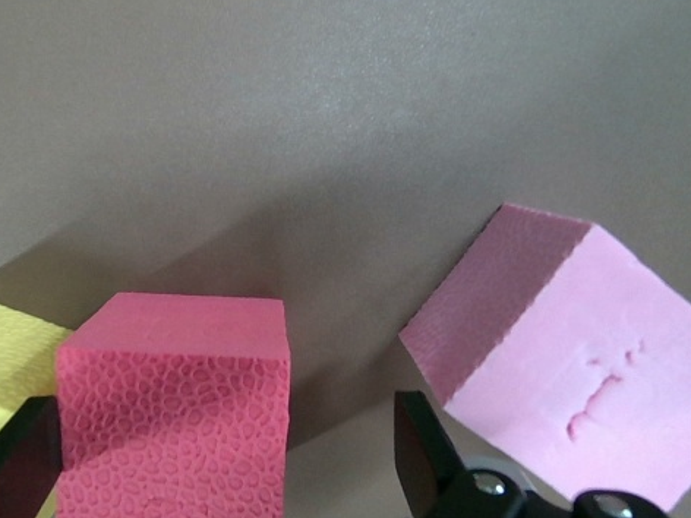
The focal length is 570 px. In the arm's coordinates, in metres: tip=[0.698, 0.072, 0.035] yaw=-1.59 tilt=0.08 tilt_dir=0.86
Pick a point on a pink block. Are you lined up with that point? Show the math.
Pink block: pixel (172, 381)
Spot straight below the gripper: (228, 403)
Error right in the picture ≈ -0.011 m
Error up in the picture ≈ 0.016 m
Picture right, in the arm's axes = (cos(yaw), sin(yaw)) = (cos(-1.59), sin(-1.59)) = (-0.019, -1.000)
Picture up, in the arm's axes = (-sin(yaw), cos(yaw)) = (1.000, -0.019)
Move = error right · picture right + error up · picture up = -0.011 · (-0.019, -1.000) + 0.016 · (1.000, -0.019) = (0.016, 0.011) m
Target = tip + move = (0.698, 0.072) + (0.016, 0.011) = (0.714, 0.083) m
Distance to move = √(0.016² + 0.011²) = 0.019 m
Lined up (within 0.02 m)? 0.019 < 0.02, so yes
